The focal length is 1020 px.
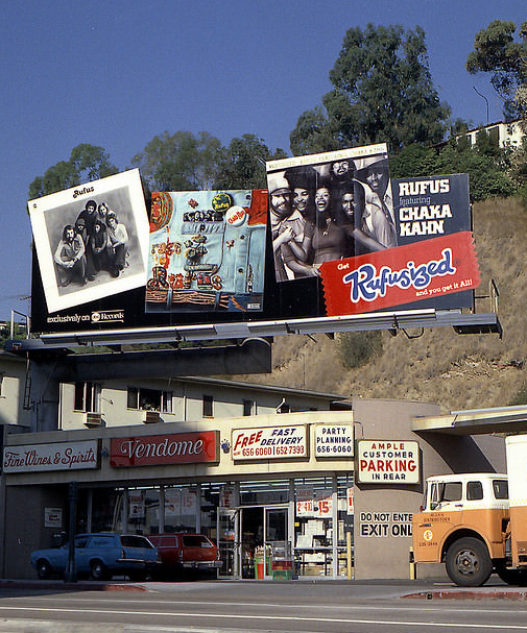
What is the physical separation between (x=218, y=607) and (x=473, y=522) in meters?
7.46

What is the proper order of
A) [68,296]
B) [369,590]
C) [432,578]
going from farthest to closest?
[68,296]
[432,578]
[369,590]

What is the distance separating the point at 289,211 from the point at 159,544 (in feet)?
37.5

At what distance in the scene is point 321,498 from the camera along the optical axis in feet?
104

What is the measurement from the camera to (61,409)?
1851 inches

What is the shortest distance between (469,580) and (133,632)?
476 inches

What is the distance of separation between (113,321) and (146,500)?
255 inches

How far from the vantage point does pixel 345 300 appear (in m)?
31.9

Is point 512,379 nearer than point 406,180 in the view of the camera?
No

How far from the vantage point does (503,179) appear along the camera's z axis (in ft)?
244

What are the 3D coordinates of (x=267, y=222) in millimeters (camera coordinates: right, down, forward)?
(137, -3077, 33493)

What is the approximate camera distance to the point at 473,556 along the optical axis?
23.6 m

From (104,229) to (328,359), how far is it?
39.7 metres

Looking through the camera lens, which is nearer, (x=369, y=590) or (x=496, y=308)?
(x=369, y=590)

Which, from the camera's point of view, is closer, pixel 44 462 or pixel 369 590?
pixel 369 590

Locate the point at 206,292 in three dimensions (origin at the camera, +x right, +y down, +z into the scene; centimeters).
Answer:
(-188, -79, 3352)

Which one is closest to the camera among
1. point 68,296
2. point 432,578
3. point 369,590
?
point 369,590

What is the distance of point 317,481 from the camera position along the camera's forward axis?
104ft

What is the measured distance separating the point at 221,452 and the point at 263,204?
26.8 feet

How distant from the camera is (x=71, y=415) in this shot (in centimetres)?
4770

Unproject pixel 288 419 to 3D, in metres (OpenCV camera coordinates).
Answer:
(0.77, 3.18, 31.48)

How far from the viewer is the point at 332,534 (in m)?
31.0

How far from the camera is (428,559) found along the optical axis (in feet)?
79.8
